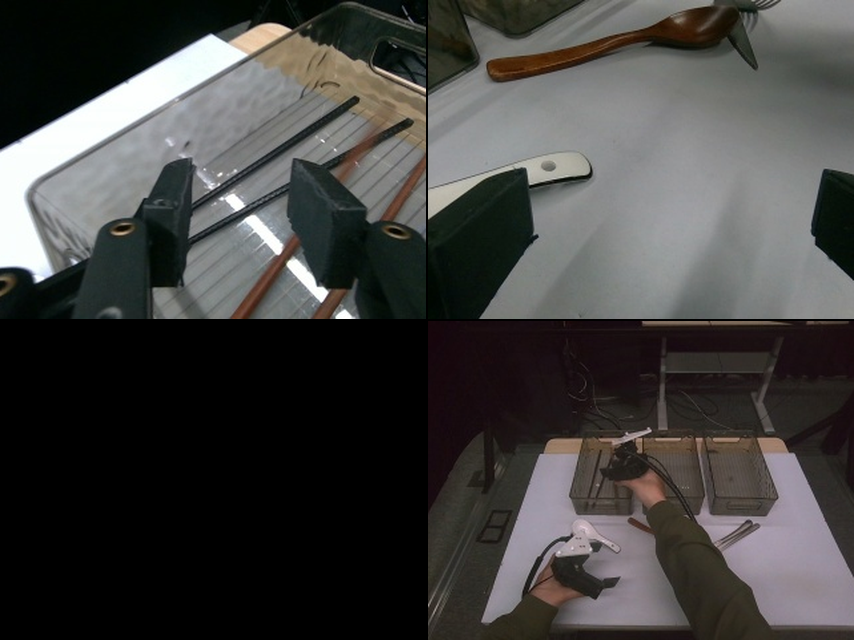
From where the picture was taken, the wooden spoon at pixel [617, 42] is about nineteen centimetres away.
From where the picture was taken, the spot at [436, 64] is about sixteen centimetres away.
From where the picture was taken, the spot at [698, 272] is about twelve centimetres away.
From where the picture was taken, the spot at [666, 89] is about eighteen centimetres away.
